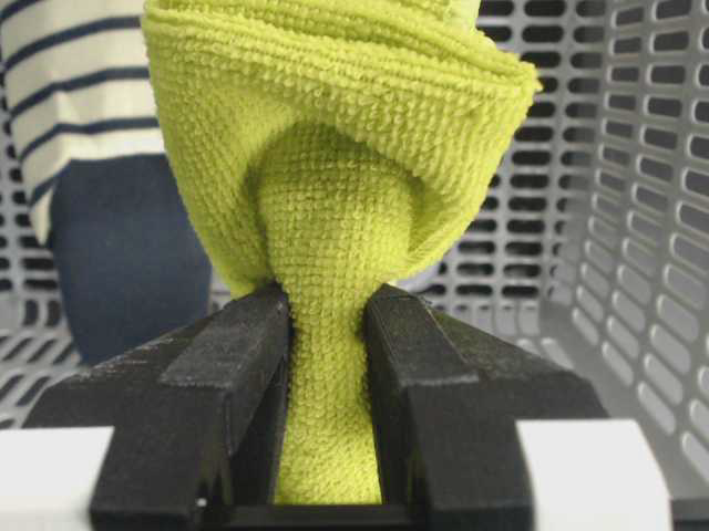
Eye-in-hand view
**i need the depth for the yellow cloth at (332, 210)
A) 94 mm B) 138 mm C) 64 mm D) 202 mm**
B)

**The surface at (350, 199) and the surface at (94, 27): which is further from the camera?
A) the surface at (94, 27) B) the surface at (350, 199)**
A)

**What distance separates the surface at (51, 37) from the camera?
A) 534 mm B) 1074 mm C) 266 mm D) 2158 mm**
C)

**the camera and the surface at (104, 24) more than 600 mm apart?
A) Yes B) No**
B)

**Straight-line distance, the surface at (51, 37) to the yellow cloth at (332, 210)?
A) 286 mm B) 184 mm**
B)

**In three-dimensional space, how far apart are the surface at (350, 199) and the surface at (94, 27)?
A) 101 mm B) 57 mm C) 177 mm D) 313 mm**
C)

